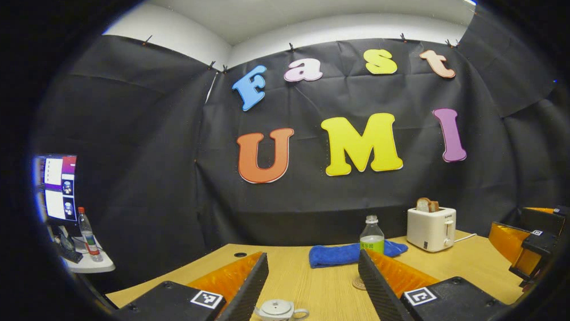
Comparing the point at (245, 167) with the point at (340, 186), the object at greater depth is the point at (245, 167).
The point at (172, 87) sits 0.904 m from the camera.
The point at (323, 182) lies at roughly 0.747 m from the camera.
From the viewpoint of this photo, the point at (290, 84) is 0.962 m away.
The segment joining the point at (312, 215) and the point at (290, 84) has a length of 0.803 m.
The distance from the camera to the point at (181, 196) is 0.833 m.
